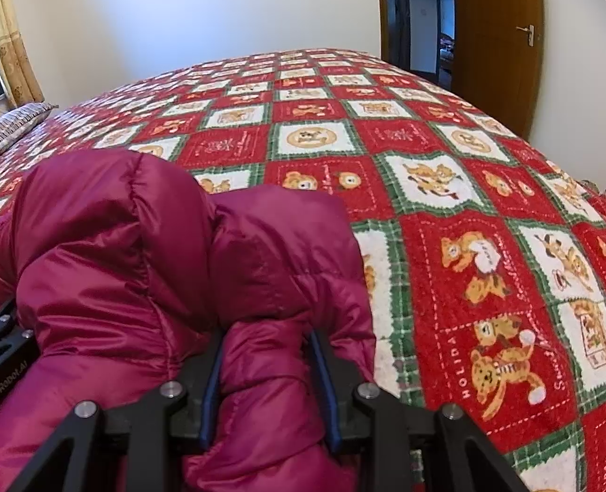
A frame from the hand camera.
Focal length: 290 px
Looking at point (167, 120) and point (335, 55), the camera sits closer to point (167, 120).
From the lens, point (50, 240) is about 3 inches away.
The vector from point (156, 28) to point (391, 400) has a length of 89 inches.
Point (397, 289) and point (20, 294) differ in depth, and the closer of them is point (20, 294).
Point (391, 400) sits 3 inches from the camera.
